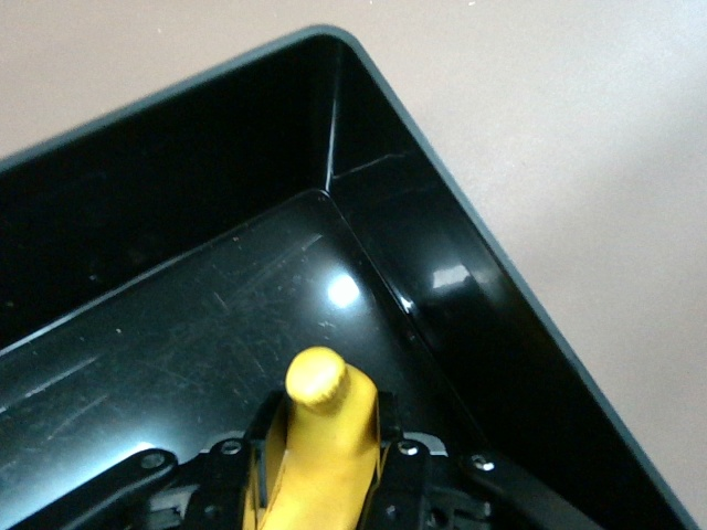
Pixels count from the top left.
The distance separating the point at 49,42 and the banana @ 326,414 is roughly 25.7cm.
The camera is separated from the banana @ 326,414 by 14.8cm.
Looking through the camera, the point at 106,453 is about 18.8cm away.
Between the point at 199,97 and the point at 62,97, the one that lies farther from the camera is the point at 62,97.
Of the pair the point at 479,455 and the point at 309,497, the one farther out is the point at 309,497.
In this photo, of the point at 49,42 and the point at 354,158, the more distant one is the point at 49,42.
